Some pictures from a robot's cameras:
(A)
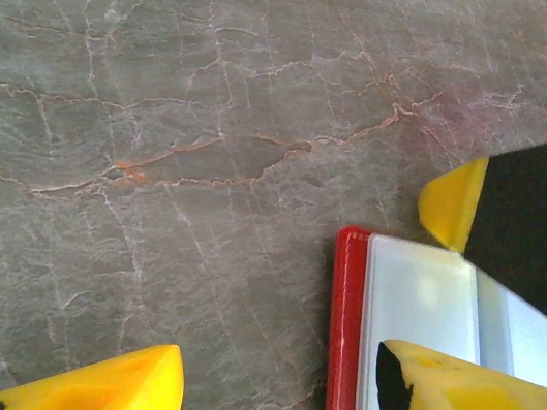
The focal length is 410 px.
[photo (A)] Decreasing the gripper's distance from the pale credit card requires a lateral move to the right.
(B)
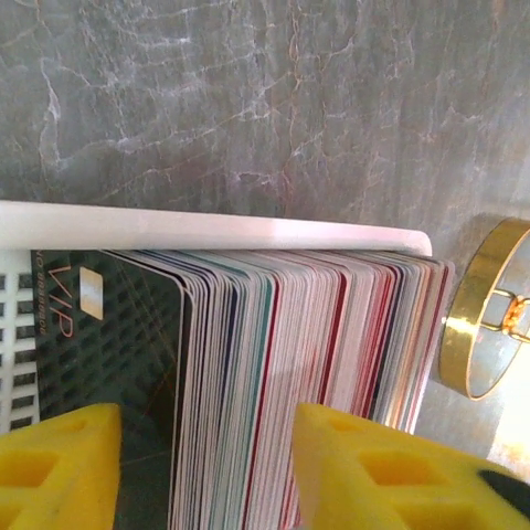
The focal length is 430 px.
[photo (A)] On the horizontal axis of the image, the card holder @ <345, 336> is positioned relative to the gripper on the right.
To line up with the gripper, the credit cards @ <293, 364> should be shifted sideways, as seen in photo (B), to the left.
